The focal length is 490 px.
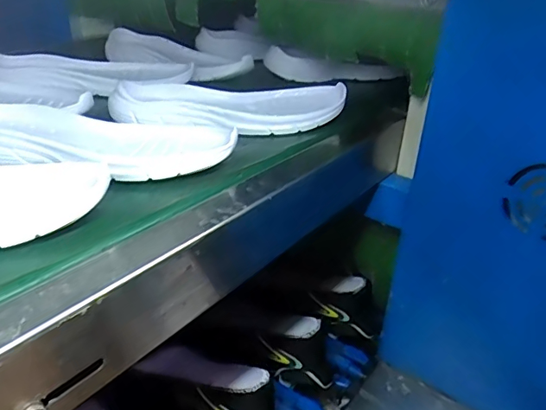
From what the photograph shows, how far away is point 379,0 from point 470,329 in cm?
47.1

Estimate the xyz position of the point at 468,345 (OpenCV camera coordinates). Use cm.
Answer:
(28.9, 20.7, 72.5)

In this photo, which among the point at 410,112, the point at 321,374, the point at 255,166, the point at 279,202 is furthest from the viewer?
the point at 321,374

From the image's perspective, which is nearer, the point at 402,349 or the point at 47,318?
the point at 47,318

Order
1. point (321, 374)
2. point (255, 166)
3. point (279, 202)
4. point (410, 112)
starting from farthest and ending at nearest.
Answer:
point (321, 374) → point (410, 112) → point (279, 202) → point (255, 166)

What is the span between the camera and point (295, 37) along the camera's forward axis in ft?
2.476

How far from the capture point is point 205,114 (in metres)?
0.581

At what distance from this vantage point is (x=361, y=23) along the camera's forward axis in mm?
676

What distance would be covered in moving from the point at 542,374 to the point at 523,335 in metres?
0.077

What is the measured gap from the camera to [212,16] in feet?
3.645

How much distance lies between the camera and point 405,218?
66.8 cm

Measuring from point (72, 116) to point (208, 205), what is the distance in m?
0.209

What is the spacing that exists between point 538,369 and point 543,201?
0.293 meters

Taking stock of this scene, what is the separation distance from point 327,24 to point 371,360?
1.803 feet

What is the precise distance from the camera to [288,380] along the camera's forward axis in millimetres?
848

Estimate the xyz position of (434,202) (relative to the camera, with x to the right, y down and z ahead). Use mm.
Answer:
(210, -3, 640)

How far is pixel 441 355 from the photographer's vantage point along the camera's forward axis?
750 mm

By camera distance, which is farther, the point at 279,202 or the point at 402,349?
the point at 402,349

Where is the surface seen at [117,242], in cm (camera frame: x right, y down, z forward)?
(-11.8, 2.9, 37.4)

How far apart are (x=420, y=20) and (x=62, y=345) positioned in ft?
2.031

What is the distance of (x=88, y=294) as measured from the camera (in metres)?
0.317

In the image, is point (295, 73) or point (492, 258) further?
point (295, 73)

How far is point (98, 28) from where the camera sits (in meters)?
1.002
